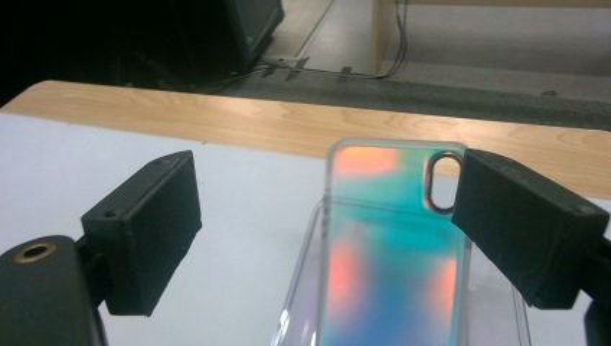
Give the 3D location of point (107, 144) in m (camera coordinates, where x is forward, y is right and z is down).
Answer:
(0.358, -0.227, -0.032)

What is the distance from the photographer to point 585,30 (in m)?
1.597

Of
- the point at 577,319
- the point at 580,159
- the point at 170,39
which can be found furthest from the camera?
the point at 170,39

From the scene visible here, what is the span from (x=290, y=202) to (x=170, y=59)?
1317mm

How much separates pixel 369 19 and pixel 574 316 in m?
2.013

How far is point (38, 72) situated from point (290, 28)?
134.9 centimetres

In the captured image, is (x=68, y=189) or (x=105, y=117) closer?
(x=68, y=189)

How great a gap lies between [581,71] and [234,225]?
1.817m

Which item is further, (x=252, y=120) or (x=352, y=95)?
(x=352, y=95)

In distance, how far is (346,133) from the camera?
349 mm

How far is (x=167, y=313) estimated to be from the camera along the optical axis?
0.223 m

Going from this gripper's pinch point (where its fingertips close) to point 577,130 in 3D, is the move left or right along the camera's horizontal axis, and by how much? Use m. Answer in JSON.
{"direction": "right", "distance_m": 0.263}

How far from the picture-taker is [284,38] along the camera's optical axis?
190.7cm

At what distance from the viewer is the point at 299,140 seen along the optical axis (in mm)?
352

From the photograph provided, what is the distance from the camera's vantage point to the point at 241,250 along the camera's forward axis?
0.248 metres

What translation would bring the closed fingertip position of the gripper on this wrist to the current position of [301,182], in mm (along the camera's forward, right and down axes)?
(173, -12, 2)

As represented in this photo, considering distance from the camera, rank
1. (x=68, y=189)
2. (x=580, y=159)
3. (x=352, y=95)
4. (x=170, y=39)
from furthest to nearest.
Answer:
(x=352, y=95) → (x=170, y=39) → (x=68, y=189) → (x=580, y=159)

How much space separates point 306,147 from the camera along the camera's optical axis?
34.3cm

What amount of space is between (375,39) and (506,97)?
0.642m

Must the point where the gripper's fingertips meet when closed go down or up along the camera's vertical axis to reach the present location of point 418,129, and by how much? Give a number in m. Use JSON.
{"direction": "up", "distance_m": 0.054}

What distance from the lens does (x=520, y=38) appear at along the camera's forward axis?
1.634 meters

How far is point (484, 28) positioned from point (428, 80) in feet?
1.951

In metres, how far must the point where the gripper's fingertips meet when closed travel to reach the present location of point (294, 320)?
0.134

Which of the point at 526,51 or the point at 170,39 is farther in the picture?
the point at 526,51

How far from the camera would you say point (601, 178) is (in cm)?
27.3

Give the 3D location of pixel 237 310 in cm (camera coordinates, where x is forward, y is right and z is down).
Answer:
(21.8, -4.7, 9.6)

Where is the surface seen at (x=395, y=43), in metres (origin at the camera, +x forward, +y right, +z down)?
(1.740, 0.505, -0.718)
